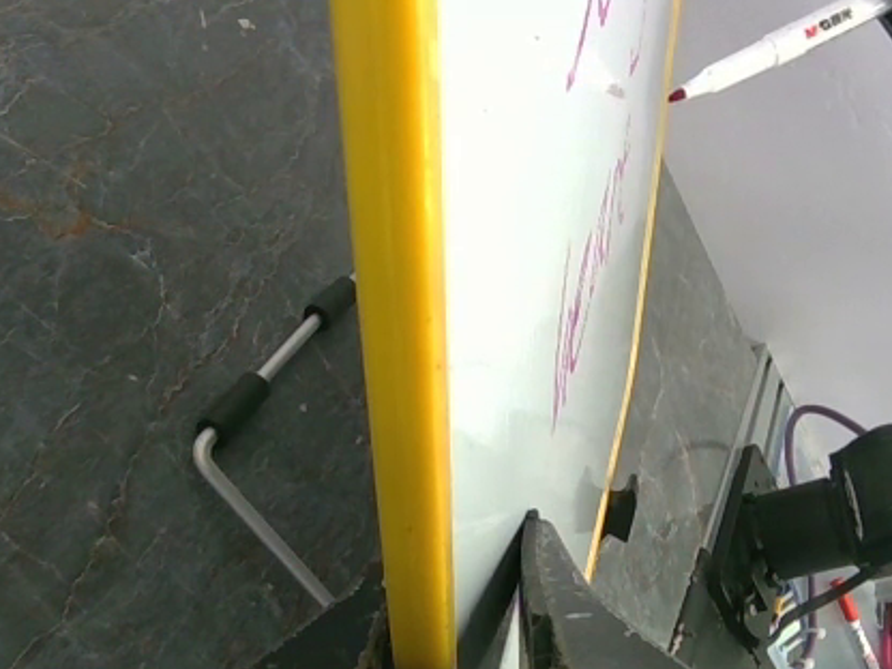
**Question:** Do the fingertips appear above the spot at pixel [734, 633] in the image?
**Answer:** Yes.

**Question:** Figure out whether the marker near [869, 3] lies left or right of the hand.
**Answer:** Right.

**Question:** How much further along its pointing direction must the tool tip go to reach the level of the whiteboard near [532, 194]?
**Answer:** 0.4 inches.

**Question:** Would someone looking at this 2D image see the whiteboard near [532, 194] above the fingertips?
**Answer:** Yes.

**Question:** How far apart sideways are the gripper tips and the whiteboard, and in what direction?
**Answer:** 0.4 inches to the right.

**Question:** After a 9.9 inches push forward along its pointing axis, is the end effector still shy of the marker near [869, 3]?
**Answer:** No.

